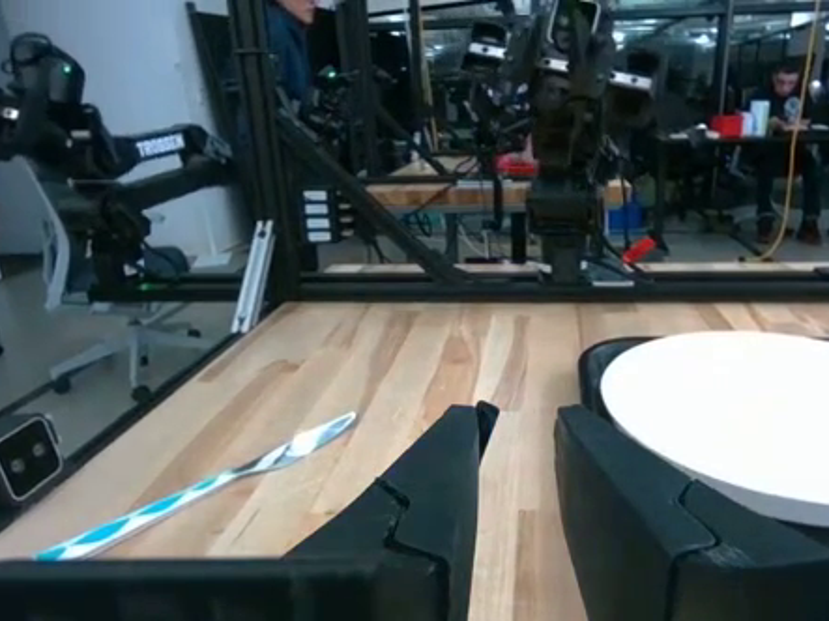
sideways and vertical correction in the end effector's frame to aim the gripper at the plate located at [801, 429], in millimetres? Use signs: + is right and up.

(230, -164)

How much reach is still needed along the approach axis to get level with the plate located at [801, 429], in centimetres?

29.6

